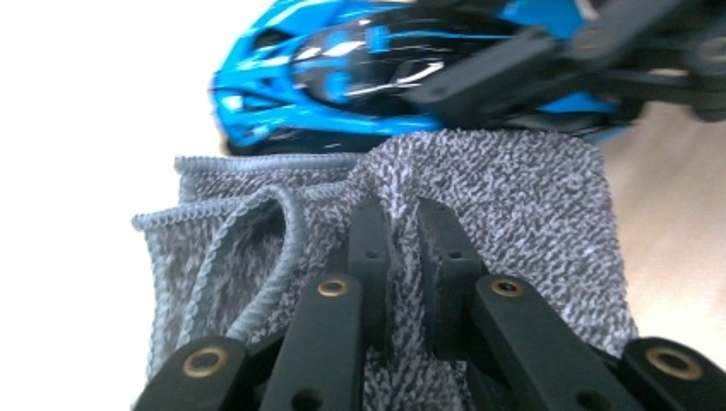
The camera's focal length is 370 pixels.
deeper object, the surface at (x=117, y=360) vs the surface at (x=540, y=262): The surface at (x=117, y=360).
estimated depth of the surface at (x=555, y=52): 86 mm.
farther-by the surface at (x=553, y=127) vs the grey knitted cloth located at (x=514, y=206): 25 mm.
the surface at (x=88, y=375) / the grey knitted cloth located at (x=514, y=206) distance: 137 mm.
the surface at (x=117, y=360) ↔ the surface at (x=540, y=262) distance: 129 mm.
camera distance difference the surface at (x=88, y=375) vs the surface at (x=416, y=266): 34 mm.
viewer distance to the surface at (x=464, y=17): 126 mm.
